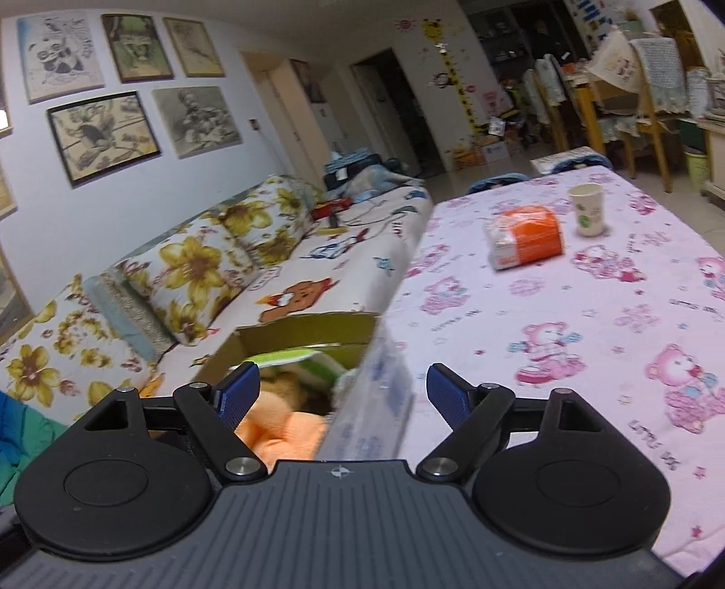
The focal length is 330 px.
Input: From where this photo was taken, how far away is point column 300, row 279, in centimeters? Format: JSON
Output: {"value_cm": 105.5}
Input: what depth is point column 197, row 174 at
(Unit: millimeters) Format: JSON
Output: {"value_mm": 1427}
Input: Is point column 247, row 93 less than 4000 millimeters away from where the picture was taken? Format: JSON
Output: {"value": true}
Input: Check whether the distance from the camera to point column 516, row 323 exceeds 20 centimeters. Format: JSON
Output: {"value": true}
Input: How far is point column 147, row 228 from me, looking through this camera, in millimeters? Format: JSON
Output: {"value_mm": 1143}
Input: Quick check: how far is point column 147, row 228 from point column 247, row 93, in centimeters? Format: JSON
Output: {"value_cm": 129.1}
